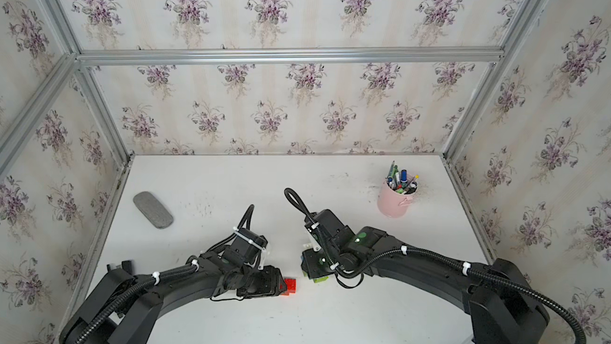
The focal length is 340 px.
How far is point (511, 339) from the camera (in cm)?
44.0
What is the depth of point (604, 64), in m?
0.713
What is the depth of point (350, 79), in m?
1.054
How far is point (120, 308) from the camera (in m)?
0.430
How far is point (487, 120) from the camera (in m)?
1.072
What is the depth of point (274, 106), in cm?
112.4
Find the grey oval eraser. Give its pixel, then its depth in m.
(145, 201), 1.054 m
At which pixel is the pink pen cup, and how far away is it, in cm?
(391, 203), 99.5 cm
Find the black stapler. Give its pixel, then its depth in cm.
(124, 265), 92.8 cm
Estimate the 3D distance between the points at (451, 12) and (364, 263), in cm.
74.2
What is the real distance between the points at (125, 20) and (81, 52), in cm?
15.9
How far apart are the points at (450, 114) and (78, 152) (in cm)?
116.9
